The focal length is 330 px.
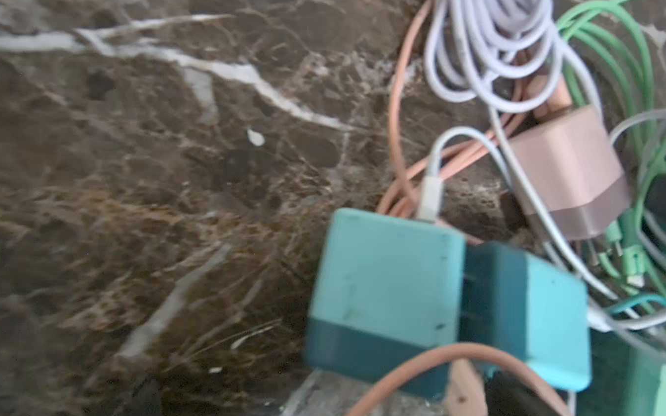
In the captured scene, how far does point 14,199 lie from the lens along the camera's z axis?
0.293 ft

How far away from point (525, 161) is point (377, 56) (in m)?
0.078

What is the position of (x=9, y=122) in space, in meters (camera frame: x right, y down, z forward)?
(-0.092, -0.023, 0.091)

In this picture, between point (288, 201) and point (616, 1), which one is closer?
point (288, 201)

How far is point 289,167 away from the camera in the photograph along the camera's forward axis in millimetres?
120

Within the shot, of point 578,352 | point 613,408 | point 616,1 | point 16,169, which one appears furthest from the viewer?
point 616,1

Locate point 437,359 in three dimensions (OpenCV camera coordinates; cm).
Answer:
(2.6, 3.6, 8.5)

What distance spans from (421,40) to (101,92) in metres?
0.128

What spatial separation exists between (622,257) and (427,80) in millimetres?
123

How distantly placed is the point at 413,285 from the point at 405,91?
8.3cm

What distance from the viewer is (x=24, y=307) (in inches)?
3.46

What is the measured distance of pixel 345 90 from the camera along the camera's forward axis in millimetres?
132

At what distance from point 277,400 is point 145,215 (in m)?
0.071

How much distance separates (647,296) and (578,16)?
0.448 ft

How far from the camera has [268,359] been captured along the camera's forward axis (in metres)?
0.110

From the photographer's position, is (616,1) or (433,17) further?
(616,1)

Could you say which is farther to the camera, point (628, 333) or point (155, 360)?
point (628, 333)

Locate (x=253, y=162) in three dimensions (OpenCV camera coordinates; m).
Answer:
(-0.028, -0.015, 0.115)

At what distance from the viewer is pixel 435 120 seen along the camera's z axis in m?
0.147

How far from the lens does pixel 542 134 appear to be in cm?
14.2

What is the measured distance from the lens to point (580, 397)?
5.64 inches

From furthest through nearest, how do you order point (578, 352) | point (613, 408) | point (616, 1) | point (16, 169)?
point (616, 1)
point (613, 408)
point (578, 352)
point (16, 169)

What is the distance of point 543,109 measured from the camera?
6.17 inches
